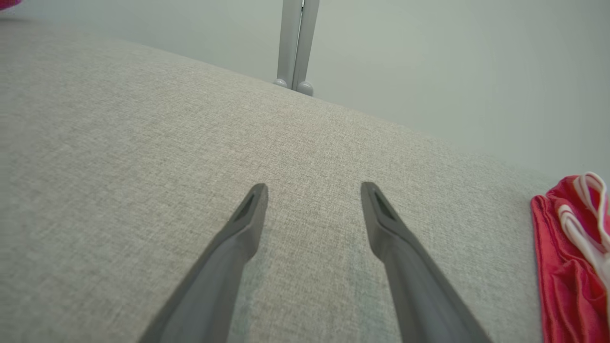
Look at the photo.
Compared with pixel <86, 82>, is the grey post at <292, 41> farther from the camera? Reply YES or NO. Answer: YES
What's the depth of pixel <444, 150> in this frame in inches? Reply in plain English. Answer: 8.1 inches from the camera.
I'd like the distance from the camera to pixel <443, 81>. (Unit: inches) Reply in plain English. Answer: The camera is 18.8 inches from pixel <443, 81>.
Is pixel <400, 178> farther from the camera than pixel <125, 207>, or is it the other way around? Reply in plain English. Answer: Probably pixel <400, 178>.
